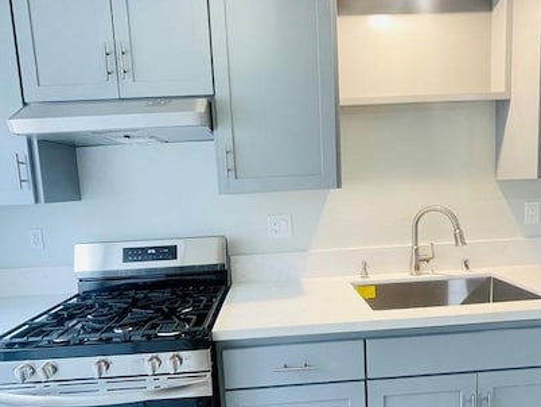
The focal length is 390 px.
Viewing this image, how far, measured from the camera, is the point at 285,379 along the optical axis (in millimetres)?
1333

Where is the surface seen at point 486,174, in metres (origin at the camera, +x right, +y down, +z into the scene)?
(1.11, -0.14, 1.95)

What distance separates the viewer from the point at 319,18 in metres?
1.57

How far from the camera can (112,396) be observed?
1260mm

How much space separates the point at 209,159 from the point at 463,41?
137cm

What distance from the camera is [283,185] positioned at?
1.62 meters

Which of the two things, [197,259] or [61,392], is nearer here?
[61,392]

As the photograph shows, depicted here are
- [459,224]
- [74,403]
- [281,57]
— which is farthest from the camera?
[459,224]

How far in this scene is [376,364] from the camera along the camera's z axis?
4.39 feet

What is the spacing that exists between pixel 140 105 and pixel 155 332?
2.74ft

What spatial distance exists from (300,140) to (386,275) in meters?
0.84

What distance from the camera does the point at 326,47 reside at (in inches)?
62.0

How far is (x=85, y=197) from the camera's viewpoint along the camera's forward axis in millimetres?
1952

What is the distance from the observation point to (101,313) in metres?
1.54

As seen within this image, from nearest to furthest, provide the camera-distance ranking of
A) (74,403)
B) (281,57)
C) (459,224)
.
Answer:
(74,403)
(281,57)
(459,224)

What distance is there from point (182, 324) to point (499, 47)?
1.87 metres

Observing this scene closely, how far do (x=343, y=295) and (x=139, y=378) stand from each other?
2.76 ft

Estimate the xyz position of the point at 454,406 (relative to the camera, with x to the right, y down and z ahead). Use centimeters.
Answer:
(67, 74, 135)

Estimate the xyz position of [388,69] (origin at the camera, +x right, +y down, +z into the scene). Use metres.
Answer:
(0.58, -0.65, 1.92)

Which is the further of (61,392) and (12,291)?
(12,291)

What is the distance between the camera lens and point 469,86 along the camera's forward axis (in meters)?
1.91

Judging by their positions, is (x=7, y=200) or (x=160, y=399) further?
(x=7, y=200)

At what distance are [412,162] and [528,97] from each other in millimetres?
550
